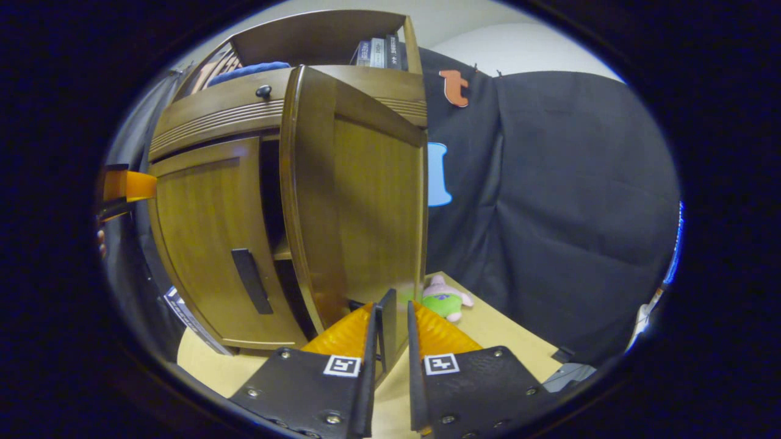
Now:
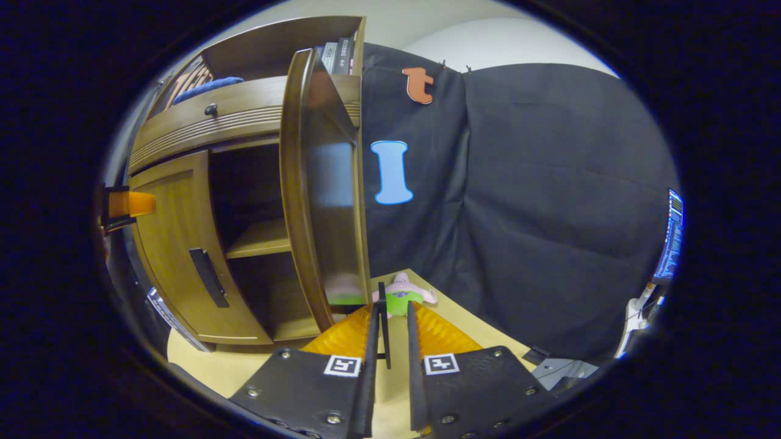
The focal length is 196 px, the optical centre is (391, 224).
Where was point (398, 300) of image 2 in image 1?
[441, 303]
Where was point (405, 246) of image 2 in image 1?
[440, 249]
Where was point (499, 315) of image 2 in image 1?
[523, 319]
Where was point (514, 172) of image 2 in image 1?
[546, 178]
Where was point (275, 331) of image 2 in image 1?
[314, 335]
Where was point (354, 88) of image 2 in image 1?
[416, 86]
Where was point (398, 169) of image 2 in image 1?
[440, 171]
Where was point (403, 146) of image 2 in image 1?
[443, 149]
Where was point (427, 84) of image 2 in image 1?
[462, 87]
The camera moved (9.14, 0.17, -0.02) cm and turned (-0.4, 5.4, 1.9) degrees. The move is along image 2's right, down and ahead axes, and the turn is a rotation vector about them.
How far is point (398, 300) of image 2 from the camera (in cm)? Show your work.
Match in image 1: (441, 303)
Lens distortion: too large to triangulate
Depth: about 59.8 cm
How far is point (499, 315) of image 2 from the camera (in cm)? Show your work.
Match in image 1: (523, 319)
Lens distortion: too large to triangulate
Depth: about 95.8 cm
